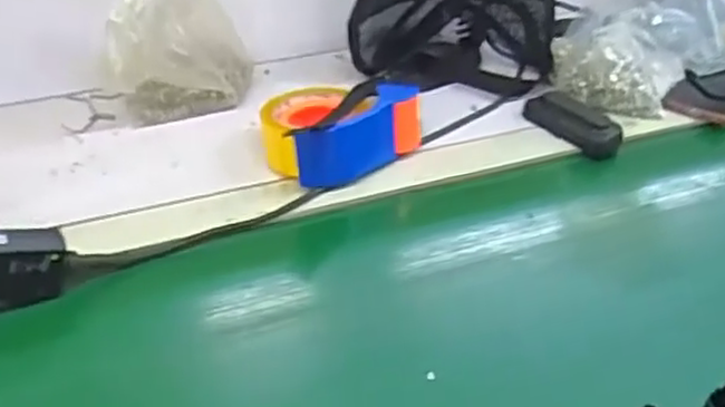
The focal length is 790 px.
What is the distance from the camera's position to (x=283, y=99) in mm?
803

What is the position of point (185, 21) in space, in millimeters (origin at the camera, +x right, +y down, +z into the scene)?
(-180, -185, 814)

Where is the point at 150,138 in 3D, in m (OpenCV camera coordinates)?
(-0.224, -0.068, 0.835)

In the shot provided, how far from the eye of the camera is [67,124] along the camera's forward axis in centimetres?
84.3

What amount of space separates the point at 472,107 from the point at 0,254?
520 mm

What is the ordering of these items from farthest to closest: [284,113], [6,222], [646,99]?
[646,99] → [284,113] → [6,222]

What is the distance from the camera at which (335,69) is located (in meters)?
0.957

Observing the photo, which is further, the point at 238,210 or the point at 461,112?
the point at 461,112

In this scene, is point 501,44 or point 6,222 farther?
point 501,44

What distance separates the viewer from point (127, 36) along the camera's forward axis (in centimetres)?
76.5

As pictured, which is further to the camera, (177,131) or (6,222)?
(177,131)

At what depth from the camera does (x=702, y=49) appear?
787 millimetres

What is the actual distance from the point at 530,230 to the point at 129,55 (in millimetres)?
419

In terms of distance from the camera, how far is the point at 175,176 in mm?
778

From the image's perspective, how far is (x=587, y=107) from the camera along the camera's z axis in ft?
2.796

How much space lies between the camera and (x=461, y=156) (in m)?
0.802

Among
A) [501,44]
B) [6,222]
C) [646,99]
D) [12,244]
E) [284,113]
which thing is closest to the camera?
[12,244]

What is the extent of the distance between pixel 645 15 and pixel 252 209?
0.459 meters

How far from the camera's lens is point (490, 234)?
73.2 cm

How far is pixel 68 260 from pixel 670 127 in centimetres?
65.2

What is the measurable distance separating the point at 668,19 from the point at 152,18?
519 mm

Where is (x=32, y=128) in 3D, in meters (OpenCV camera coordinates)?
(-0.346, -0.078, 0.834)

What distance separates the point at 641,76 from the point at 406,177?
12.32 inches
